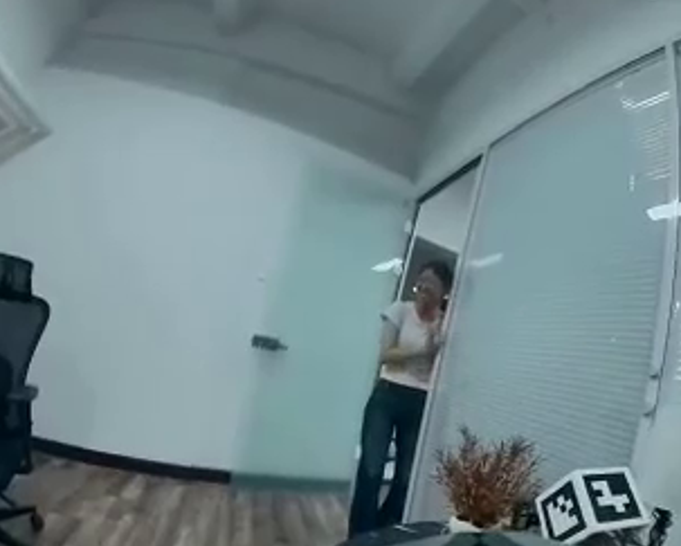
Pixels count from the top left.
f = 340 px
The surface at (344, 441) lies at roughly 231.8 cm from the camera.
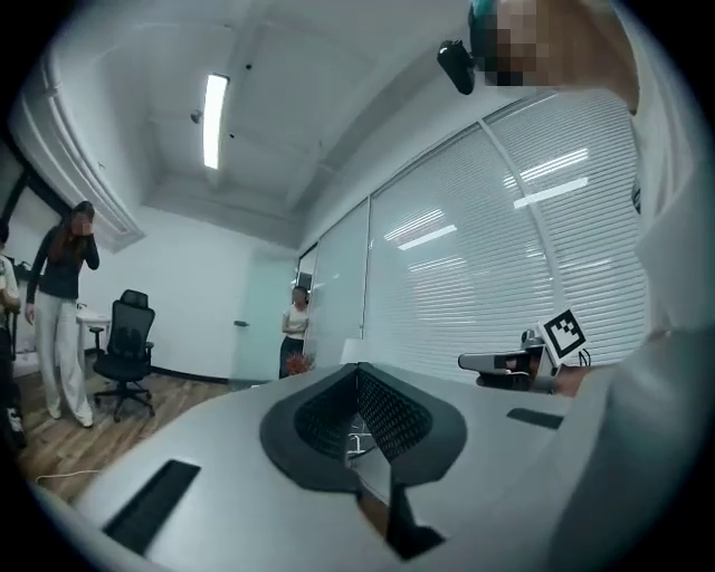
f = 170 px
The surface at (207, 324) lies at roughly 203.9 cm from the camera.
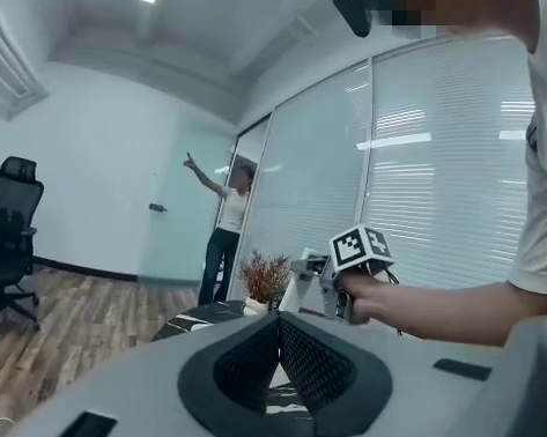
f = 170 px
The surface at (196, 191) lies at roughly 226.0 cm from the camera.
